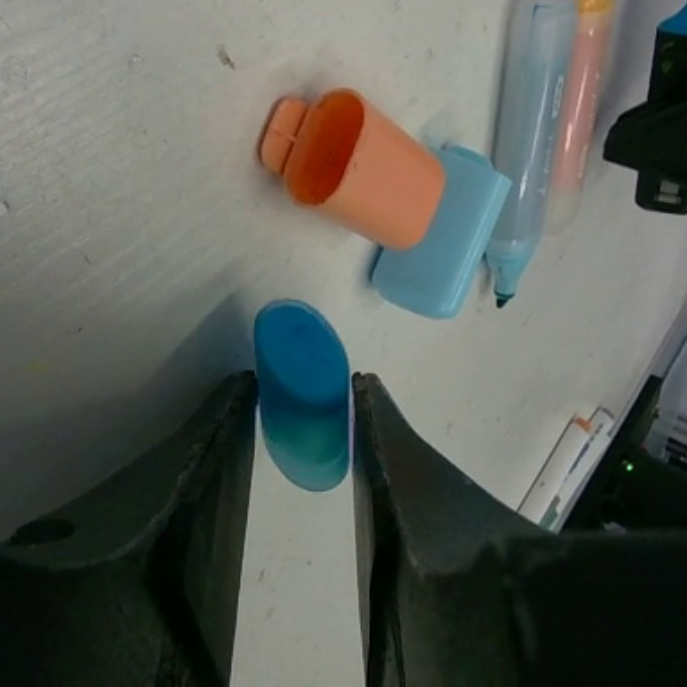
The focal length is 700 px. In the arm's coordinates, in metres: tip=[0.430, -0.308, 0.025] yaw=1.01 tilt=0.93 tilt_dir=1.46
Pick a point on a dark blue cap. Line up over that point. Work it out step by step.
Dark blue cap: pixel (302, 373)
Spot straight below the gripper: (267, 353)
Error right in the image: about -0.010 m, ignoring height (the point only appears right of the landing spot because of the viewpoint)
Error up in the image: about 0.010 m, ignoring height (the point only appears below the landing spot because of the viewpoint)
Image right, in the arm's axes = (cos(yaw), sin(yaw)) = (cos(1.01), sin(1.01)) = (0.532, 0.847)
Image up, in the arm's axes = (-sin(yaw), cos(yaw)) = (-0.847, 0.532)
Move = error right * image right + error up * image up = -0.010 * (0.532, 0.847) + 0.010 * (-0.847, 0.532) = (-0.014, -0.003) m
New position = tip + move = (0.430, -0.308) + (-0.014, -0.003) = (0.416, -0.311) m
Length of the move = sqrt((-0.014)^2 + (-0.003)^2) = 0.014 m
Lined up before moving (within 0.02 m)? 0.014 < 0.02, so yes
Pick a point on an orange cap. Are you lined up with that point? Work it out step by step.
Orange cap: pixel (368, 167)
Spot straight below the gripper: (267, 353)
Error right in the image: about 0.010 m
Error up in the image: about 0.045 m
Image right, in the arm's axes = (cos(yaw), sin(yaw)) = (cos(1.01), sin(1.01)) = (0.532, 0.847)
Image up, in the arm's axes = (-sin(yaw), cos(yaw)) = (-0.847, 0.532)
Move = error right * image right + error up * image up = 0.010 * (0.532, 0.847) + 0.045 * (-0.847, 0.532) = (-0.033, 0.032) m
New position = tip + move = (0.430, -0.308) + (-0.033, 0.032) = (0.397, -0.276) m
Length of the move = sqrt((-0.033)^2 + 0.032^2) = 0.046 m
Lined up (within 0.02 m)? 0.046 >= 0.02, so no
